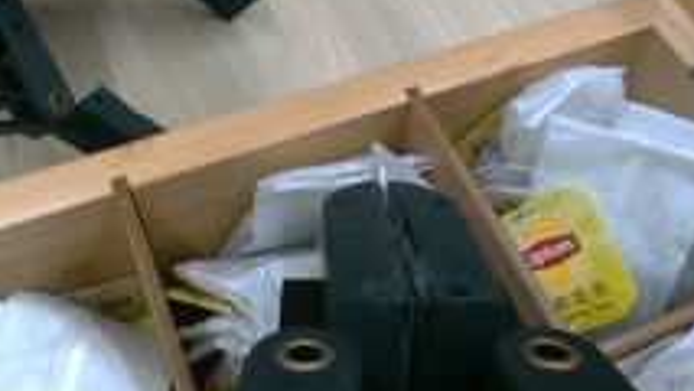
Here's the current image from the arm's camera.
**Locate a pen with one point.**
I can't find the pen in this picture.

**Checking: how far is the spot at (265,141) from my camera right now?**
15.7 centimetres

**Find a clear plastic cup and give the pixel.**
I can't find the clear plastic cup in this picture.

